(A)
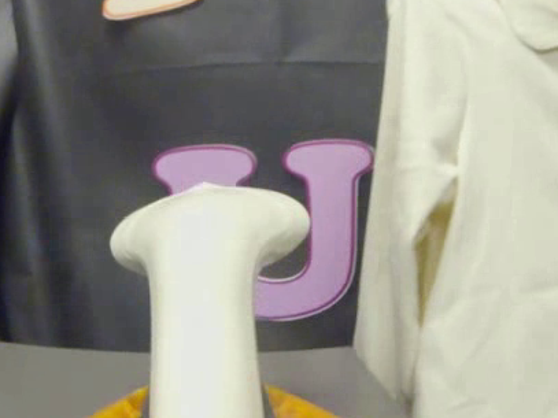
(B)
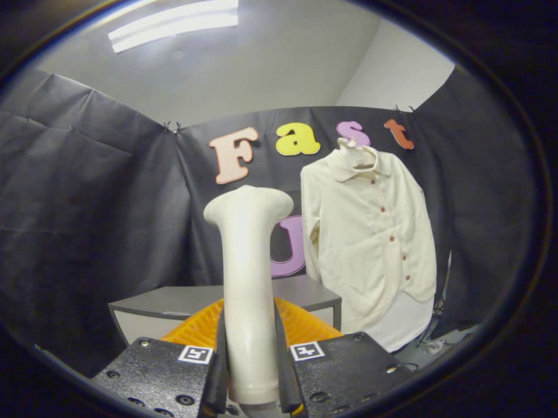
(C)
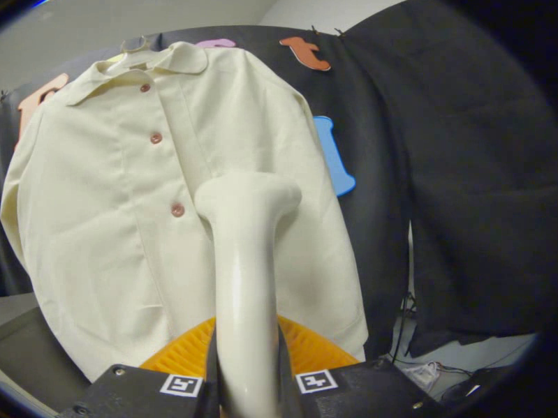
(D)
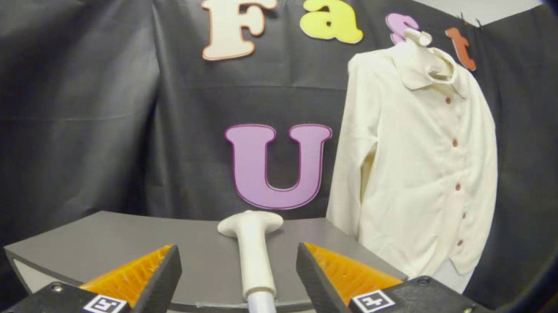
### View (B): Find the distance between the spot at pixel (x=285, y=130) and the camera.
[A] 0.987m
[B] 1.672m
A

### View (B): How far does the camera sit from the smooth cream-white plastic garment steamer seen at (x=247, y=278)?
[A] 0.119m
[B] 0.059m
A

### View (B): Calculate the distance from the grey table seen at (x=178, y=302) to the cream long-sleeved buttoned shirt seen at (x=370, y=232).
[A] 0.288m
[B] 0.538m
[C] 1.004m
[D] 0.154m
B

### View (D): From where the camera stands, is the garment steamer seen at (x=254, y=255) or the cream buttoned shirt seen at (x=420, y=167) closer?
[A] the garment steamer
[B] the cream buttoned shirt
A

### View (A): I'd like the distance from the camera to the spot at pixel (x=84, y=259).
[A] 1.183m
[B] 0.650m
B

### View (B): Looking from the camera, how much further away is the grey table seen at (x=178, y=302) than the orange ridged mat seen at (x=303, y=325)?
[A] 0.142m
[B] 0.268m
B

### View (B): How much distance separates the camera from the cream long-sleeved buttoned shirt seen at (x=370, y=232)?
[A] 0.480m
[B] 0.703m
A

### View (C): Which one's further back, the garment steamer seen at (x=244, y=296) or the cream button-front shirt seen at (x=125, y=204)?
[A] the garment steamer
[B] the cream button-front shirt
B

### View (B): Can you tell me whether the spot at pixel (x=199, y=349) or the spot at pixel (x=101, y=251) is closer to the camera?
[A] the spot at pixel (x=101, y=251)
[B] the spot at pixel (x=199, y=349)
B

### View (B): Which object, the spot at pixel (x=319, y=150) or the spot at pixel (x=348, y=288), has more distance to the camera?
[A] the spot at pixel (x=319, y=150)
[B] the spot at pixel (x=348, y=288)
A

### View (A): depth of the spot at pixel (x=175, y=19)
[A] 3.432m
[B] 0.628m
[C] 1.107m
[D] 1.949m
B

